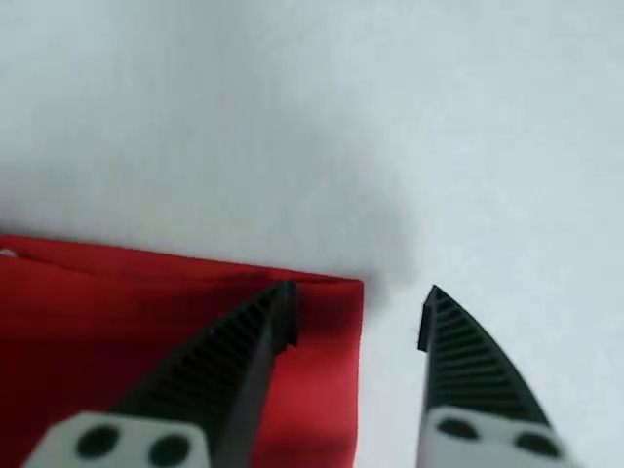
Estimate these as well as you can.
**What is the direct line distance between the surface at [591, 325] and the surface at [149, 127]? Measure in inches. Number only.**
6.7

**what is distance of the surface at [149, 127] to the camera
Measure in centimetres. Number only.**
13.9

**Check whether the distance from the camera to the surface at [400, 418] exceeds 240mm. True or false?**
false

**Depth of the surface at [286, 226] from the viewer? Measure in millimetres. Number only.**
145

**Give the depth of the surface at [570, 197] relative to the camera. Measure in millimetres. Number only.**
166

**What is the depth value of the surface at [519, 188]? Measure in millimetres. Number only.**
162

